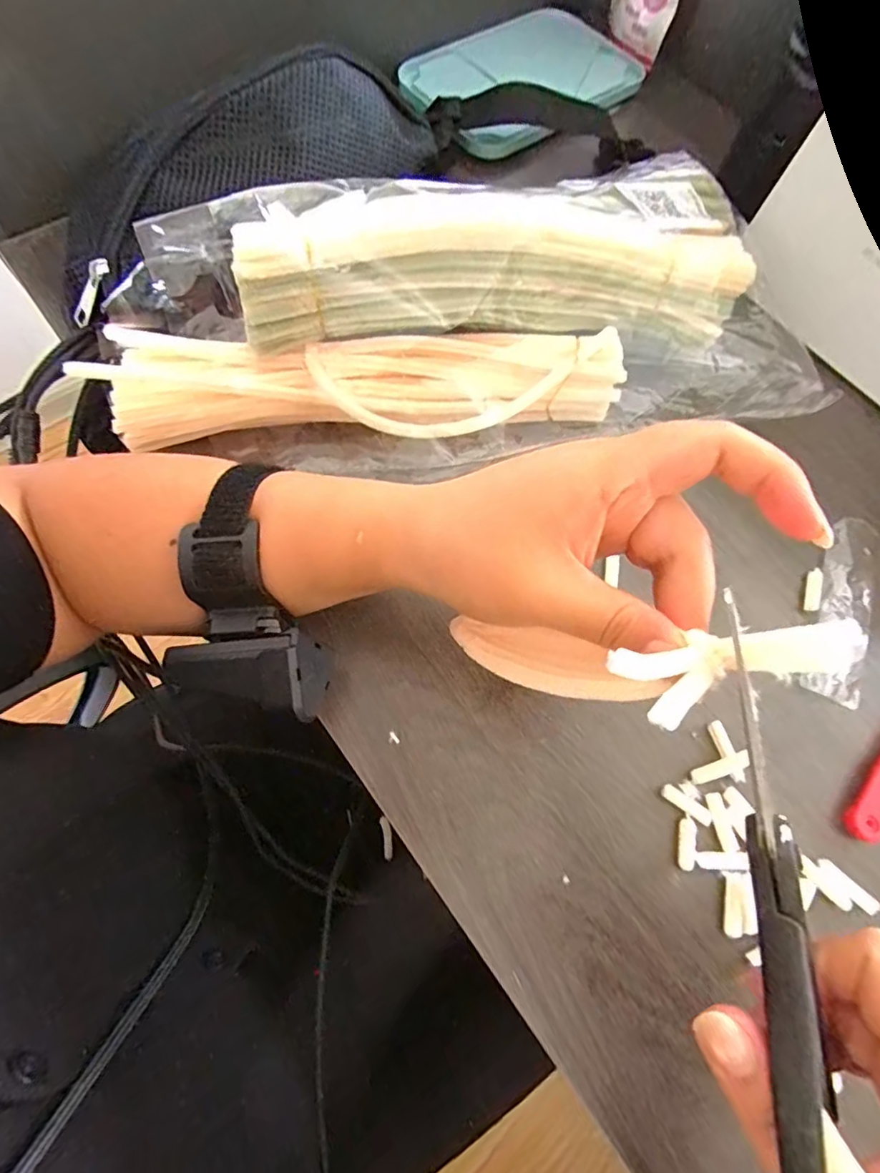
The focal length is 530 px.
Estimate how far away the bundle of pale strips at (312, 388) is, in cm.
31.2
